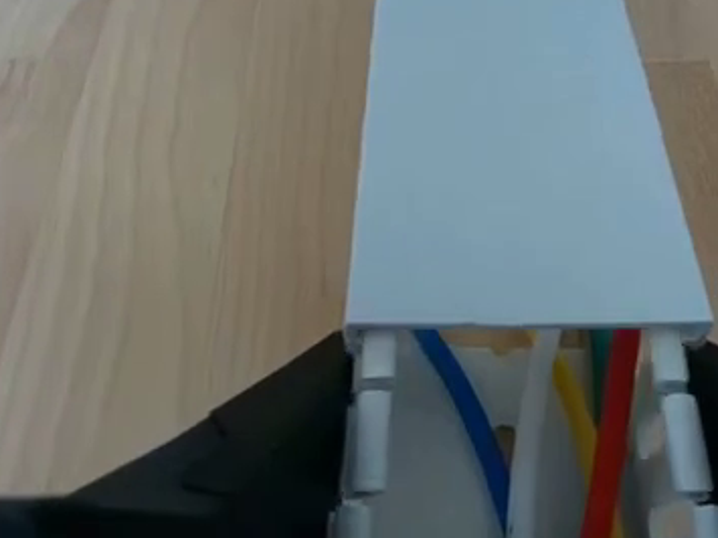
Measured from the camera, the point at 55,235 sits behind the point at 541,168 by 6.5 cm.
Between the point at 41,441 and the point at 286,528, the one that lies farther from the camera is the point at 41,441.
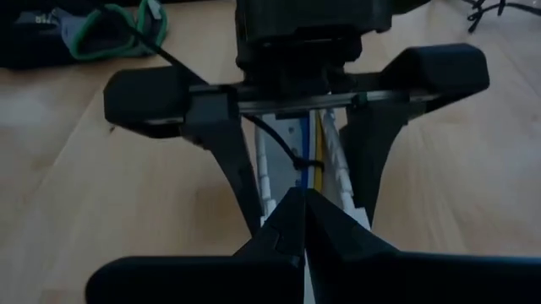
Between the point at 126,162 and the point at 232,162, the one that lies farther from the camera is the point at 126,162.
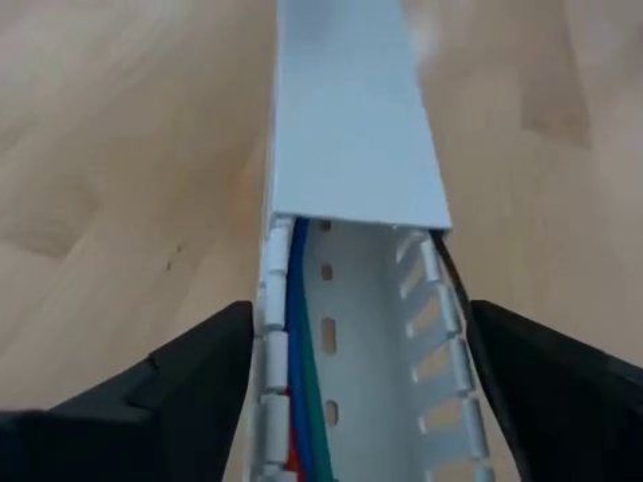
Between the point at 620,260 and the point at 3,268, the one that lies farther from the camera is the point at 620,260.
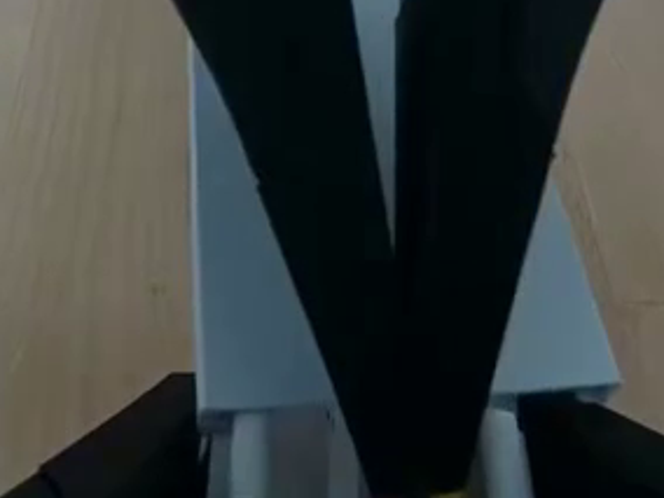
Between the point at 295,164 and the point at 52,188, the one that lies farther from the camera is the point at 52,188.
